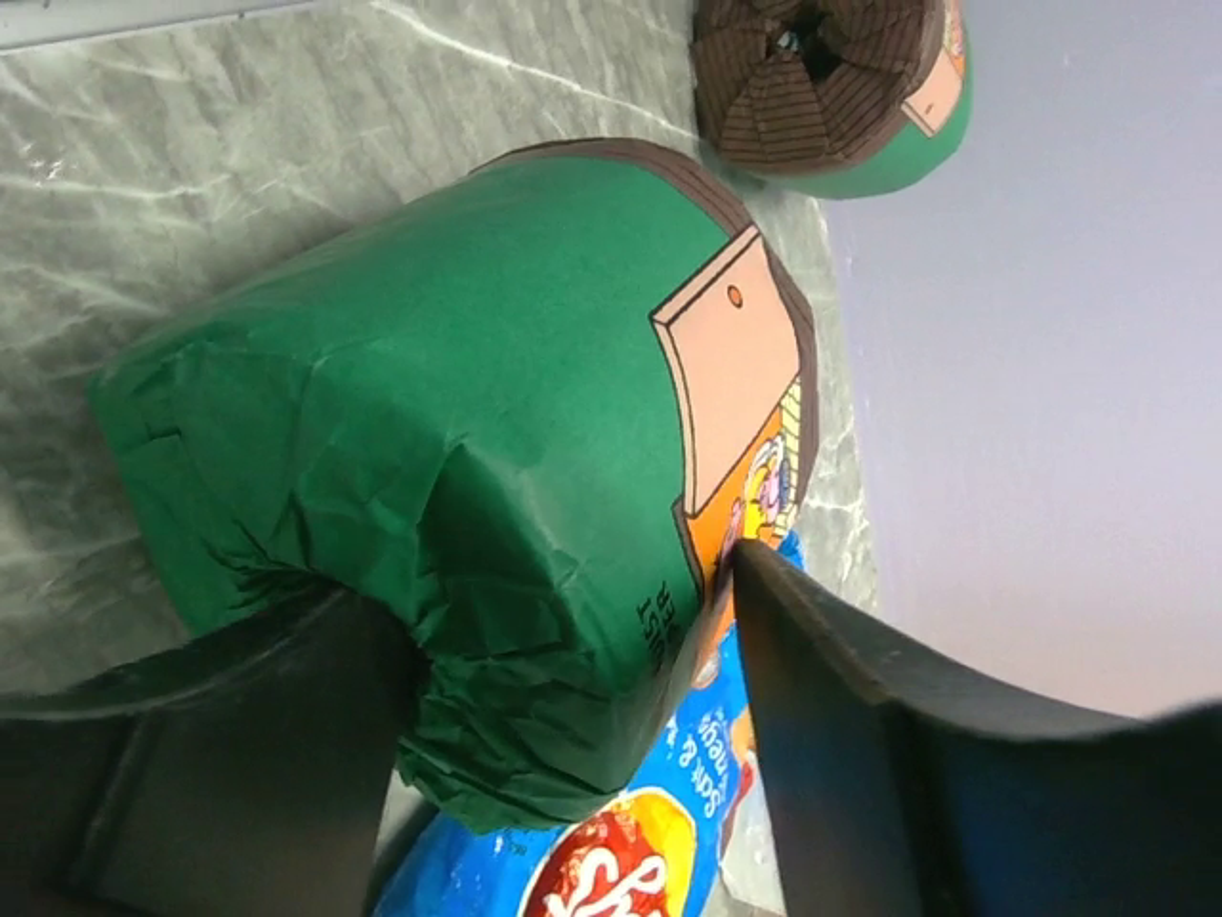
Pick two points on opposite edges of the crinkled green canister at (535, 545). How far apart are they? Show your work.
Physical span ~ 9.5 cm
Edge pixels: (375, 225), (641, 757)
Span in the image = sqrt((641 - 375)**2 + (757 - 225)**2) = 595 px
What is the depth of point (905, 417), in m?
0.607
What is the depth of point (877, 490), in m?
0.658
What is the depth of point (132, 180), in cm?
15.2
